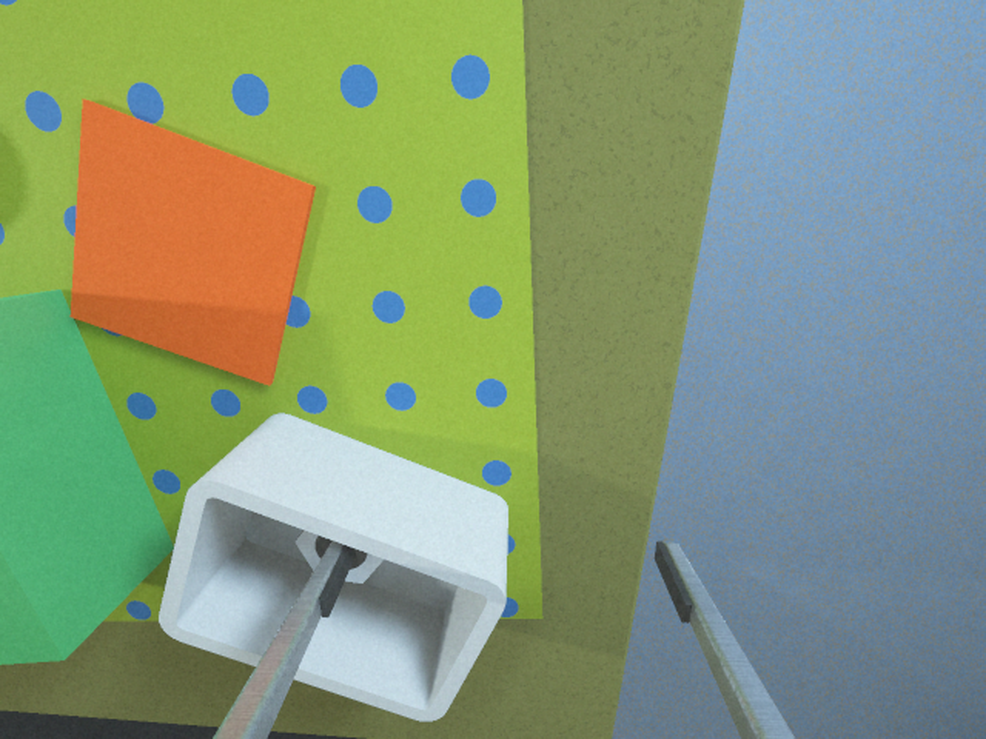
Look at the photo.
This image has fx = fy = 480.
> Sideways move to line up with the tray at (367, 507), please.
4.7 centimeters to the left
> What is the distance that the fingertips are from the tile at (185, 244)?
~15.4 centimeters
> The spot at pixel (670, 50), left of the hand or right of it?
Right
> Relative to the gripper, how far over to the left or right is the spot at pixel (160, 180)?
11.7 centimeters to the left
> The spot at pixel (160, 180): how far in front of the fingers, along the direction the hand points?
~3.7 centimeters
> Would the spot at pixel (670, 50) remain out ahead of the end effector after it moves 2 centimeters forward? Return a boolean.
True
